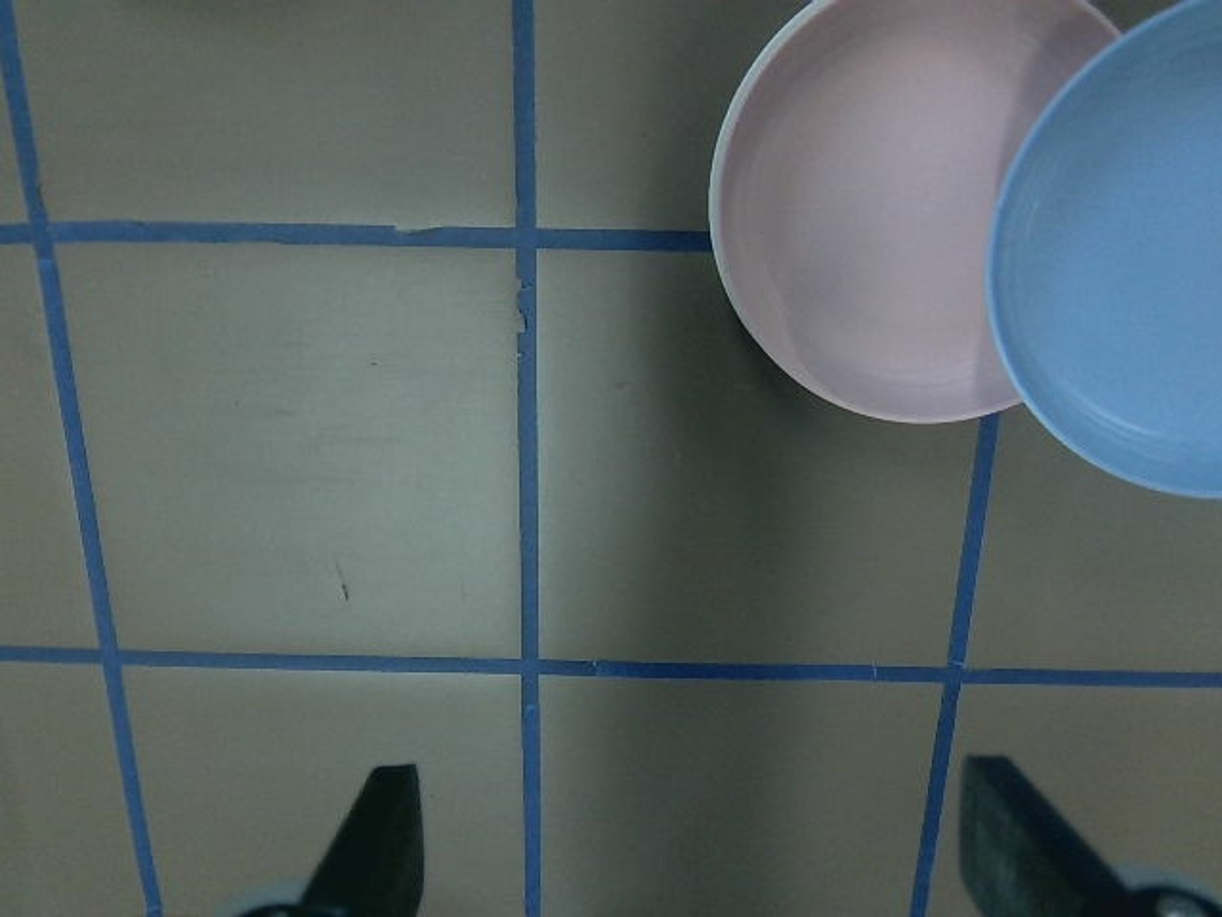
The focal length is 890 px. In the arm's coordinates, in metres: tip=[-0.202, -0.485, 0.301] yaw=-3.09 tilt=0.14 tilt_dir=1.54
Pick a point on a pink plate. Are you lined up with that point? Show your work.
Pink plate: pixel (875, 125)
Where the gripper would land: (649, 422)
Error right in the picture ≈ 0.107 m
Error up in the picture ≈ 0.143 m
Picture right, in the arm's axes = (cos(yaw), sin(yaw)) = (cos(-3.09), sin(-3.09)) = (-0.999, -0.052)
Picture up, in the arm's axes = (-sin(yaw), cos(yaw)) = (0.052, -0.999)
Move = error right * picture right + error up * picture up = 0.107 * (-0.999, -0.052) + 0.143 * (0.052, -0.999) = (-0.099, -0.148) m
Goal = tip + move = (-0.202, -0.485) + (-0.099, -0.148) = (-0.301, -0.633) m
Distance to move = sqrt((-0.099)^2 + (-0.148)^2) = 0.178 m
Lined up (within 0.02 m)? 0.178 >= 0.02, so no
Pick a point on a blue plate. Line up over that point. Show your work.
Blue plate: pixel (1104, 258)
Where the gripper would land: (649, 422)
Error right in the picture ≈ 0.199 m
Error up in the picture ≈ 0.081 m
Picture right, in the arm's axes = (cos(yaw), sin(yaw)) = (cos(-3.09), sin(-3.09)) = (-0.999, -0.052)
Picture up, in the arm's axes = (-sin(yaw), cos(yaw)) = (0.052, -0.999)
Move = error right * picture right + error up * picture up = 0.199 * (-0.999, -0.052) + 0.081 * (0.052, -0.999) = (-0.195, -0.091) m
Goal = tip + move = (-0.202, -0.485) + (-0.195, -0.091) = (-0.397, -0.576) m
Distance to move = sqrt((-0.195)^2 + (-0.091)^2) = 0.215 m
Lined up to begin with (within 0.02 m)? 0.215 >= 0.02, so no
